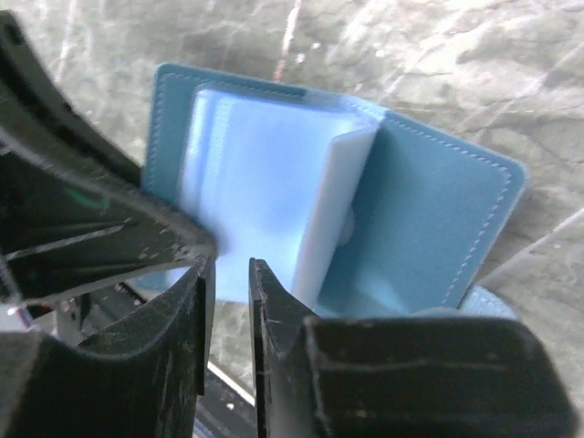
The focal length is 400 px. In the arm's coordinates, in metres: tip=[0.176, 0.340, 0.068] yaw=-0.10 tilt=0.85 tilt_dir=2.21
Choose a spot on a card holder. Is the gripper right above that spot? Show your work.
Card holder: pixel (437, 192)
Spot straight below the gripper: (254, 255)
Gap right in the image: about 0.058 m
Gap up in the image: about 0.029 m
Image right, in the arm's axes = (cos(yaw), sin(yaw)) = (cos(-0.10), sin(-0.10)) = (0.995, -0.100)
Image up, in the arm's axes = (-sin(yaw), cos(yaw)) = (0.100, 0.995)
Move = gap right * image right + gap up * image up = 0.058 * (0.995, -0.100) + 0.029 * (0.100, 0.995) = (0.061, 0.023) m
New position = tip + move = (0.176, 0.340) + (0.061, 0.023) = (0.237, 0.363) m
Distance to move = sqrt(0.061^2 + 0.023^2) = 0.065 m
Lined up (within 0.02 m)? 0.065 >= 0.02, so no
